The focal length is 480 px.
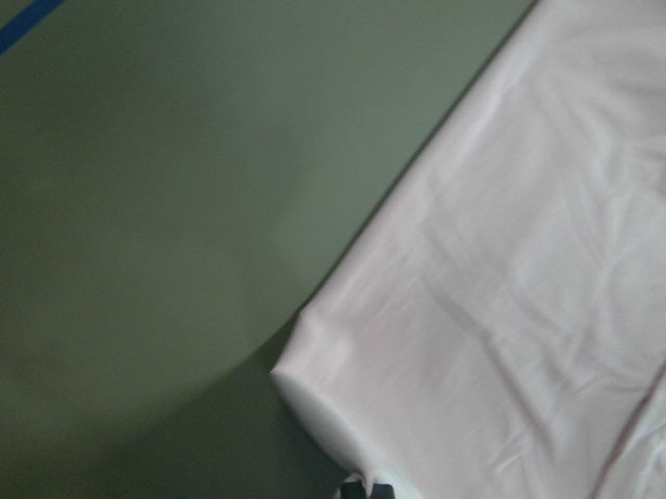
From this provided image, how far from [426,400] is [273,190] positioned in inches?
6.66

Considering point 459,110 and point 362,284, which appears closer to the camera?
point 362,284

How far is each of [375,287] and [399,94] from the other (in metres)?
0.135

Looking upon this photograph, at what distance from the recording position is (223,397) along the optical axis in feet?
0.944

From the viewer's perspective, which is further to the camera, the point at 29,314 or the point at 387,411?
the point at 387,411

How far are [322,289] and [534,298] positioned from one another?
0.518ft

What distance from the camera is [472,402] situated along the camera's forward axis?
1.074 ft

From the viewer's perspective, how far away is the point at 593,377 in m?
0.358

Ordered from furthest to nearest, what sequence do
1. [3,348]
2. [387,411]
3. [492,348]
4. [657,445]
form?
[657,445], [492,348], [387,411], [3,348]

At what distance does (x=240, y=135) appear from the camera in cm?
30.3

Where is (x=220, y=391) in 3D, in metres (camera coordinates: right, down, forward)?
(-0.067, 0.083, 0.288)

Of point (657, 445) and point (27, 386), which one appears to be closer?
point (27, 386)

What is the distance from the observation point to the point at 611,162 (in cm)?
37.8

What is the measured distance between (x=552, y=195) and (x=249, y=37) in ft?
0.794

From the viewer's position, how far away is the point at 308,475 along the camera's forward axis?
0.969 feet

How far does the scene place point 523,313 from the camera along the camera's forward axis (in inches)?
13.63

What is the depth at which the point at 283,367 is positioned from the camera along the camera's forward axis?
29.6cm

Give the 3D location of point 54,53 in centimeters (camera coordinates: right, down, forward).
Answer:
(-16.0, -11.4, 27.7)

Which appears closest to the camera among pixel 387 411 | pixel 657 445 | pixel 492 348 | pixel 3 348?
pixel 3 348

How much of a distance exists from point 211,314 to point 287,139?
4.72 inches

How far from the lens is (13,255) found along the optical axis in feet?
0.870

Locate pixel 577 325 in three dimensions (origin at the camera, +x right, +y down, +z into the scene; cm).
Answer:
(18.0, 5.4, 35.7)

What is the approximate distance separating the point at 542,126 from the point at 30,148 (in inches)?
13.46
